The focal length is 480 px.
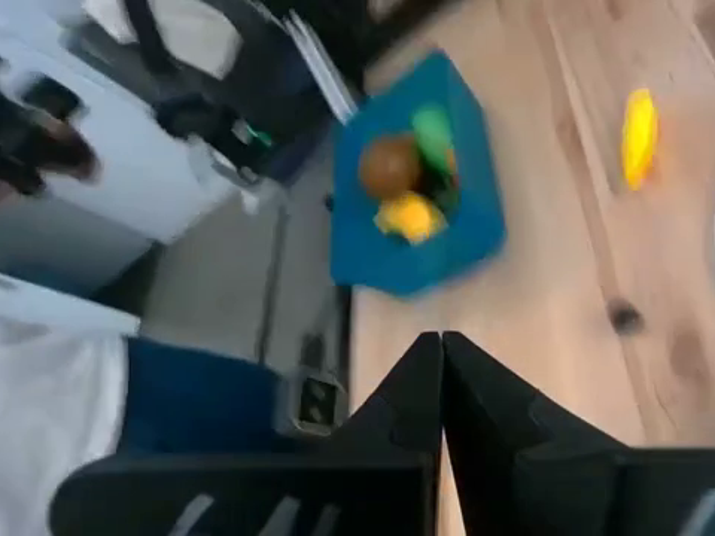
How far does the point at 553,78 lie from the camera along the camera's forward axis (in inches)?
14.64

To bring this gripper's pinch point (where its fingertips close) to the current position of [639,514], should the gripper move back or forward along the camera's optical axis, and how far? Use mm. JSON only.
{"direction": "back", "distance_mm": 74}

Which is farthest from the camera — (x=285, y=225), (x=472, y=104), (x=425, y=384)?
(x=285, y=225)

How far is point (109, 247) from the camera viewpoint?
396.1 cm

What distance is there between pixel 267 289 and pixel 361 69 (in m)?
1.88

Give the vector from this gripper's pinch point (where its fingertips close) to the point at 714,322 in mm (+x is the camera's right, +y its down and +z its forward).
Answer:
(158, 9, 116)

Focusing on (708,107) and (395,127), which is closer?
(708,107)

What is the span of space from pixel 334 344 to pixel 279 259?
80.34 inches

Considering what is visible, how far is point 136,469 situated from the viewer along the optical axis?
3.6cm

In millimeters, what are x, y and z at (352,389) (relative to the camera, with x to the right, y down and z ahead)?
(-3, 101, 403)

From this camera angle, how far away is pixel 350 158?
45.0 cm

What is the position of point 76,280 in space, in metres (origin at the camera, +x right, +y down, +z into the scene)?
(-2.234, 0.102, 4.038)

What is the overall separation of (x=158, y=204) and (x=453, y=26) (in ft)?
11.27

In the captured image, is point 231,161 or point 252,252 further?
point 252,252

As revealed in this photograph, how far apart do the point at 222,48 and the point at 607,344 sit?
175.2 centimetres

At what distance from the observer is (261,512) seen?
36 millimetres

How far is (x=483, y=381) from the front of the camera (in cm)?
7.6

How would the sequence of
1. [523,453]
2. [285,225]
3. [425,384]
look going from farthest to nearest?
[285,225] → [425,384] → [523,453]

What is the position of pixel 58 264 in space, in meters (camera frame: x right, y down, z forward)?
(-2.295, -0.029, 3.907)

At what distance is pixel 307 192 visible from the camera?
2502 millimetres

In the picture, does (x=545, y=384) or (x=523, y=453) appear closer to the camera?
(x=523, y=453)

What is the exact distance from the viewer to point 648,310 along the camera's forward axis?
25.0cm

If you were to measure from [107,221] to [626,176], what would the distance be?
4.12 m

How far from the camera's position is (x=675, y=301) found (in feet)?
0.79

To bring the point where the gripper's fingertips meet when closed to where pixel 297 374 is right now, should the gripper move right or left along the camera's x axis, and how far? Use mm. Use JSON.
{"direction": "left", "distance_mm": 65}

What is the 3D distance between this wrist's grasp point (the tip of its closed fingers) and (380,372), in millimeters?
286

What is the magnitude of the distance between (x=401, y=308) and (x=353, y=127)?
7.10 inches
